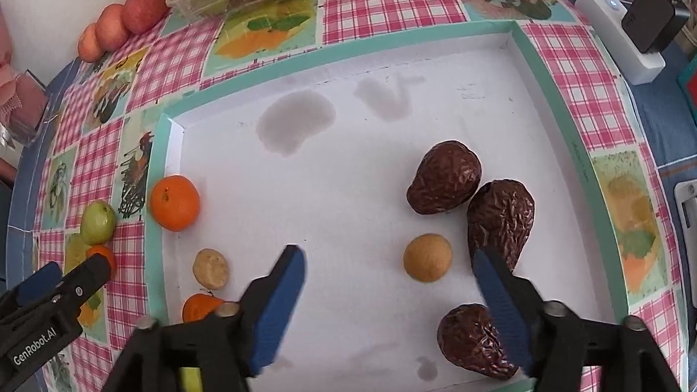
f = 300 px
* **the small brown round fruit at pixel 428,254 span across (metres):** 0.026
